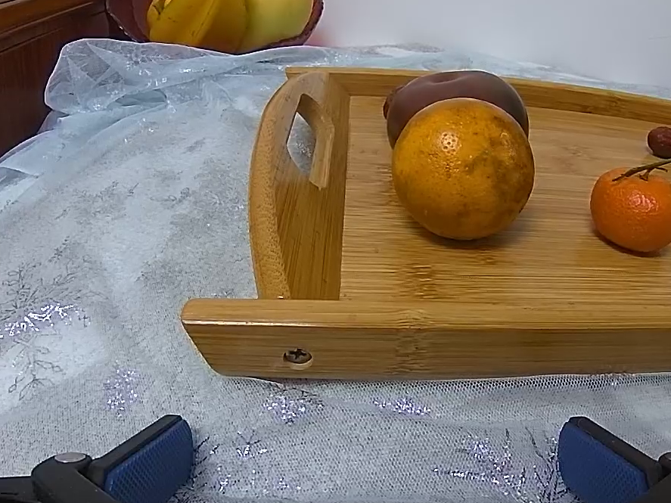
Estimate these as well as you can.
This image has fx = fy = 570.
- Imagine arms parked at each side of the frame. Which arm, right or left, would need to stretch less to reach the large orange at (464,157)?
- right
- Suppose the image is mirrored across its vertical midline. Is the large orange at (464,157) then right or left of centre?
- left
